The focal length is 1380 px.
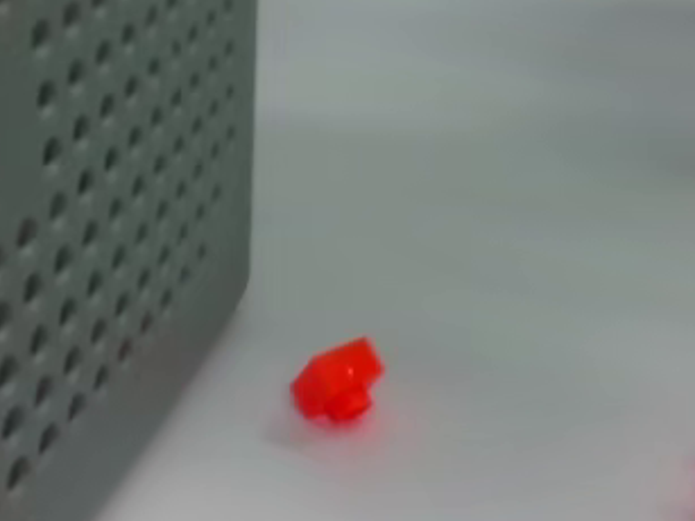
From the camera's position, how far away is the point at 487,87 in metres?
0.499

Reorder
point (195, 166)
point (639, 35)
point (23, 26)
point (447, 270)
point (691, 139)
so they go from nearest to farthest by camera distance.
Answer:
point (23, 26), point (195, 166), point (447, 270), point (691, 139), point (639, 35)

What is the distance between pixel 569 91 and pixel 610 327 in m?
0.159

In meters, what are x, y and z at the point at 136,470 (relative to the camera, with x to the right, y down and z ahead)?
(-0.046, 0.046, 0.301)

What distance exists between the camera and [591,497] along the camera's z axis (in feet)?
0.974

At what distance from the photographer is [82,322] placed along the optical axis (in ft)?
0.813

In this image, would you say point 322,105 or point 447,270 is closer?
point 447,270

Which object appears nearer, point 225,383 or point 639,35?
point 225,383

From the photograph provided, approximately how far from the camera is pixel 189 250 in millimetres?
294

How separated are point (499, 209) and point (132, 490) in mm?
163

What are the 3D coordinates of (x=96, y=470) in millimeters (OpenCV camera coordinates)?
(-49, 41, 270)

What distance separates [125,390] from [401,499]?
6.4 cm

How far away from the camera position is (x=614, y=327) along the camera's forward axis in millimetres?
357

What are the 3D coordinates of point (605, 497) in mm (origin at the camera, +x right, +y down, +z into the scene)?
(55, 50, 297)

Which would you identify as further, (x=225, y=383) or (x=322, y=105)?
(x=322, y=105)

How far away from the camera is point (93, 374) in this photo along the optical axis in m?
0.257

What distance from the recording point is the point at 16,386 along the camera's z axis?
229 millimetres

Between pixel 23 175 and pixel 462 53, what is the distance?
33.1cm

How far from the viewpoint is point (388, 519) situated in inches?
11.38

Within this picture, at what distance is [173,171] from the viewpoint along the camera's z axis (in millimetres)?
278

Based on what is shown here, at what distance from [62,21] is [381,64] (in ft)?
0.996

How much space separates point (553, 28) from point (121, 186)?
13.11 inches

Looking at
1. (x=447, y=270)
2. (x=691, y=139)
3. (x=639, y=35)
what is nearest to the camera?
(x=447, y=270)
